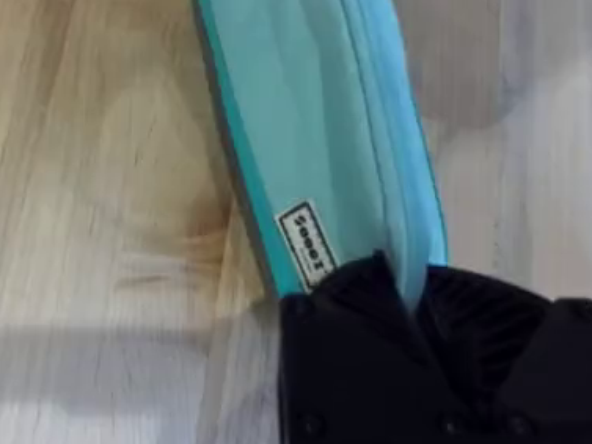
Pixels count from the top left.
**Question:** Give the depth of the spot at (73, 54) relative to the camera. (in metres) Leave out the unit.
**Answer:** 0.276

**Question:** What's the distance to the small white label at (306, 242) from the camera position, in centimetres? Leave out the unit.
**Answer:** 21.7

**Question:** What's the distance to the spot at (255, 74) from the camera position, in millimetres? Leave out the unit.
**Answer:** 231

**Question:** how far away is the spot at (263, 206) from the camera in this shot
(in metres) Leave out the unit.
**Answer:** 0.226

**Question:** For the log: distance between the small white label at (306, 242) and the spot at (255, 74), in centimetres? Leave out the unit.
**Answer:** 7.2

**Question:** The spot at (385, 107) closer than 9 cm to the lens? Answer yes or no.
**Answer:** No.

